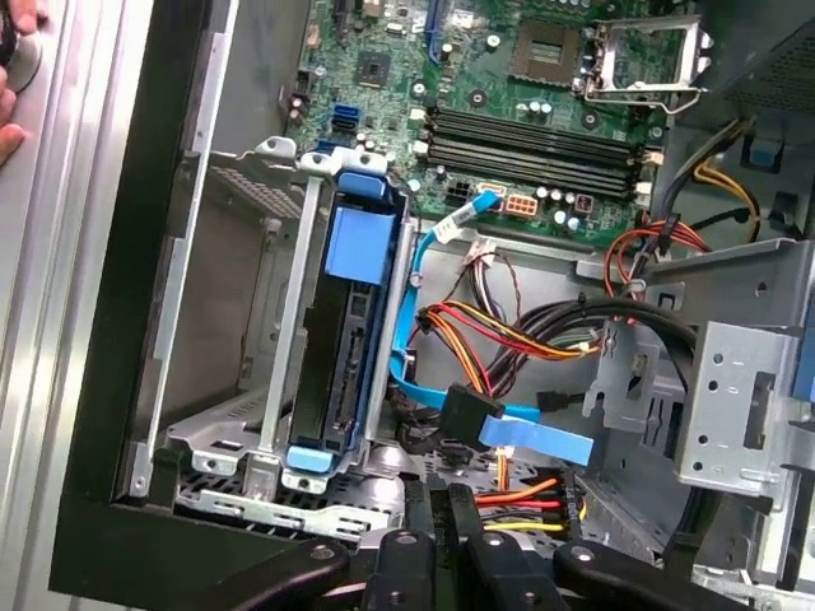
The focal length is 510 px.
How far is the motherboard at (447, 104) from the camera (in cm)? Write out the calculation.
True size ≈ 24.5 cm
Opposite edges: (292, 89), (665, 127)
Size in pixels = √((665 − 292)² + (127 − 89)²) = 375 px
Distance = focal length × true size / size in pixels = 510 × 24.5 / 375 = 33.3 cm
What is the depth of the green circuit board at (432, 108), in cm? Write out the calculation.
True size ≈ 21.1 cm
Opposite edges: (307, 108), (628, 108)
Size in pixels = 628 − 307 = 321 px
Distance = focal length × true size / size in pixels = 510 × 21.1 / 321 = 33.5 cm
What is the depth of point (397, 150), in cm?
33.1
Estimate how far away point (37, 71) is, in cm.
35.4
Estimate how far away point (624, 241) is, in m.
0.317
